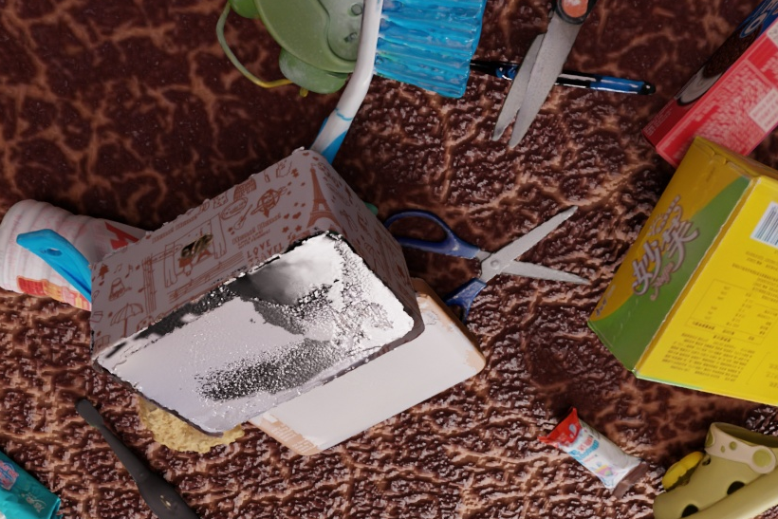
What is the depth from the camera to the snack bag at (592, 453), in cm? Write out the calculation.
Edge pixels: (557, 425), (633, 483)
Physical span across the view ≈ 8.2 cm
Span in pixels = sqrt((633 - 557)^2 + (483 - 425)^2) = 96 px
Focal length ≈ 870 px
Distance = focal length * physical span / span in pixels = 870 * 8.2 / 96 = 74.3 cm
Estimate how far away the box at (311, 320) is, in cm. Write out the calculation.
Edge pixels: (104, 371), (377, 218)
Physical span across the view ≈ 22.0 cm
Span in pixels = sqrt((377 - 104)^2 + (371 - 218)^2) = 313 px
Distance = focal length * physical span / span in pixels = 870 * 22.0 / 313 = 61.2 cm
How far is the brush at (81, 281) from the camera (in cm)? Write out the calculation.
Edge pixels: (18, 237), (213, 448)
Physical span across the view ≈ 20.8 cm
Span in pixels = sqrt((213 - 18)^2 + (448 - 237)^2) = 287 px
Distance = focal length * physical span / span in pixels = 870 * 20.8 / 287 = 63.1 cm
